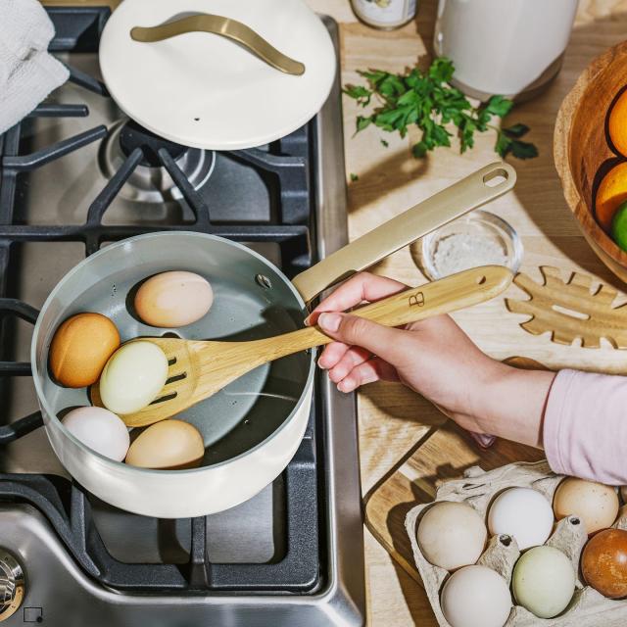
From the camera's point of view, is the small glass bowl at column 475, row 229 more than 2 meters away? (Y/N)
N.

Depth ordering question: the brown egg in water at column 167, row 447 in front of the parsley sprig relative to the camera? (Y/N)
Y.

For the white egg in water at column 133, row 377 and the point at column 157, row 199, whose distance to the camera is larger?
The point at column 157, row 199.

